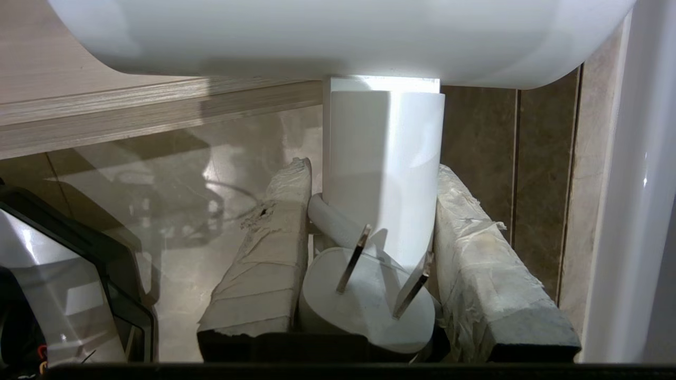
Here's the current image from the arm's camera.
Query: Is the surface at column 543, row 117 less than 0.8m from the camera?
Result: yes
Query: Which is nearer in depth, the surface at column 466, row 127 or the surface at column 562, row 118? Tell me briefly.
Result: The surface at column 562, row 118, it seems.
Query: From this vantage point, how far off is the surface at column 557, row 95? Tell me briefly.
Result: About 0.347m from the camera.
